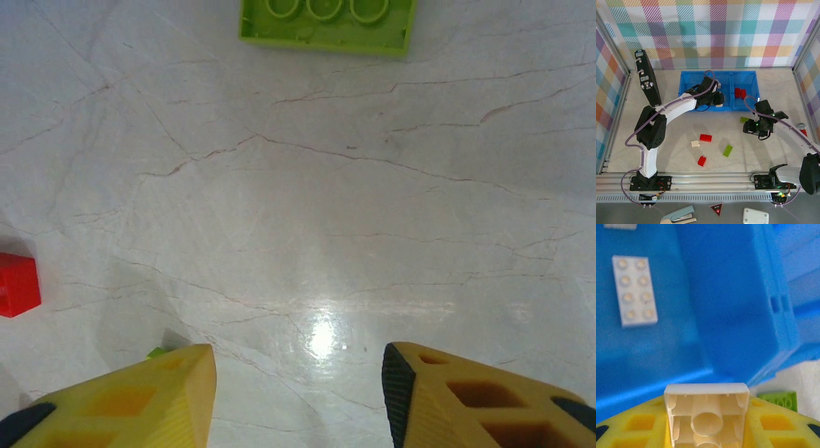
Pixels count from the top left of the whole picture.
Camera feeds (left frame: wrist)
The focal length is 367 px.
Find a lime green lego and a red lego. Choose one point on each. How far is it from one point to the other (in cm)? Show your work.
Lime green lego: pixel (324, 23), depth ≈ 13.5 cm
Red lego: pixel (16, 284), depth ≈ 21.5 cm
Offset across the image ≈ 20.7 cm
Depth offset = 21.5 - 13.5 = 8.0 cm
Straight-line distance = sqrt(offset across the image^2 + depth offset^2) = sqrt(20.7^2 + 8.0^2) = 22.2 cm
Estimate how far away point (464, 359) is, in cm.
7.8
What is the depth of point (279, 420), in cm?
19.6
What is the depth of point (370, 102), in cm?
14.5
